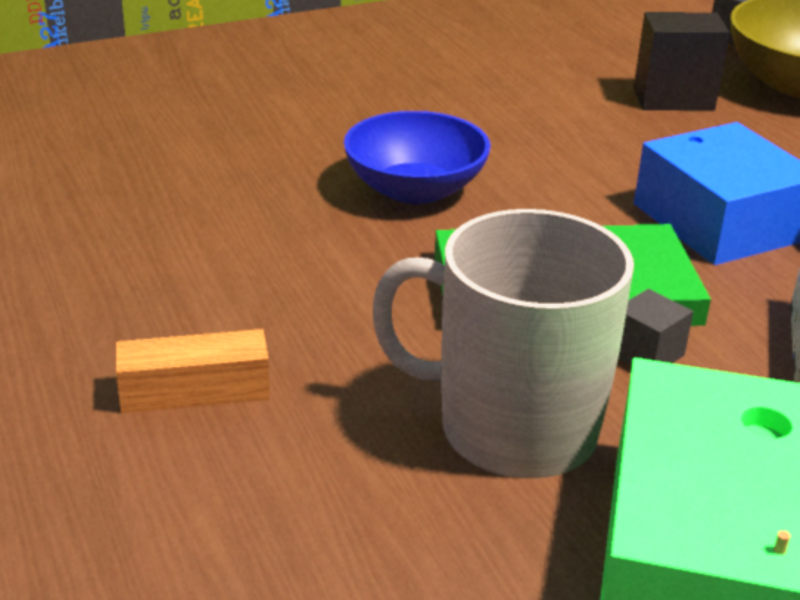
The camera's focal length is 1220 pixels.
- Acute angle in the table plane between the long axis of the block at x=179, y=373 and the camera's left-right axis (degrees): 11°
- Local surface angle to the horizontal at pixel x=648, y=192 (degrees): 90°
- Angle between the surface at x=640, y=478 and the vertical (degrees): 90°
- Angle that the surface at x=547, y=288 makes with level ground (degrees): 89°
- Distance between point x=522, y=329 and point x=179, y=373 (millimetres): 187 millimetres
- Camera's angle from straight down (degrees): 56°
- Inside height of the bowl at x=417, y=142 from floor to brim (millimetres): 29 millimetres
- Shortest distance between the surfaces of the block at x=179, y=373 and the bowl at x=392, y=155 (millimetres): 176 millimetres
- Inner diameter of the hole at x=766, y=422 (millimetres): 22 millimetres
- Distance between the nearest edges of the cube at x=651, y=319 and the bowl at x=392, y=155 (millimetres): 158 millimetres
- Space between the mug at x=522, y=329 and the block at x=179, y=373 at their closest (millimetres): 58 millimetres
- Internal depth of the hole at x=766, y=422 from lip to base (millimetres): 11 millimetres
